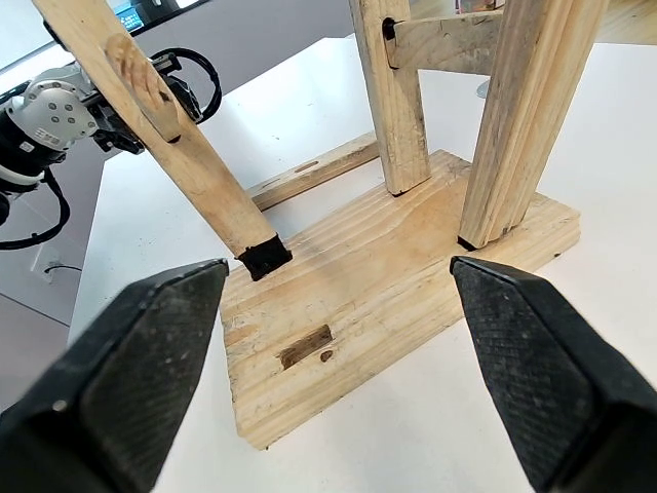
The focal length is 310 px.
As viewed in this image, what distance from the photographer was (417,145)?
25.3 cm

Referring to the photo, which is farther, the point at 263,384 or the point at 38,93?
the point at 38,93

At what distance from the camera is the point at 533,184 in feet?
0.569

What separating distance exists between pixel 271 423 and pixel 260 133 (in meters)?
0.509

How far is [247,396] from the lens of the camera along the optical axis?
179 millimetres

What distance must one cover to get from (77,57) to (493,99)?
218mm

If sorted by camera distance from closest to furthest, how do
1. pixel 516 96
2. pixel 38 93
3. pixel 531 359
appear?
pixel 531 359
pixel 516 96
pixel 38 93

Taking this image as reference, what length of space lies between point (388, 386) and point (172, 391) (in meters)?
0.139

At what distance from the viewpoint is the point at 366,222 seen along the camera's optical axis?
25.9 cm

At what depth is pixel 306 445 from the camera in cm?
17.5

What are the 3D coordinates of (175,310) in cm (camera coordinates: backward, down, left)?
(-7.0, 1.2, 3.6)

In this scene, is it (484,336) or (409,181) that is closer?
(484,336)

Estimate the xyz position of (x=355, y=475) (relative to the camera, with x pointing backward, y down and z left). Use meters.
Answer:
(-0.157, 0.109, -0.011)

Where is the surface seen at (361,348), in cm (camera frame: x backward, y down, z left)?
(-17.9, 5.2, -1.6)

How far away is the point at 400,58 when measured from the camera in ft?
0.683

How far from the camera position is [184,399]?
7.4 centimetres

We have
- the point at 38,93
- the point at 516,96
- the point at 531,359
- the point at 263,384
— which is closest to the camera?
the point at 531,359

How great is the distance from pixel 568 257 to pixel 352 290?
0.140 metres

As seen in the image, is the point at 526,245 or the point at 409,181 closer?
the point at 526,245

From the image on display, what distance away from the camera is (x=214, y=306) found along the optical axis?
0.091m

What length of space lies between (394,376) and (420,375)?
15mm

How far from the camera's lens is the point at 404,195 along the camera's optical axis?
0.267m

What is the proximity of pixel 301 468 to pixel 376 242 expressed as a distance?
0.152 metres
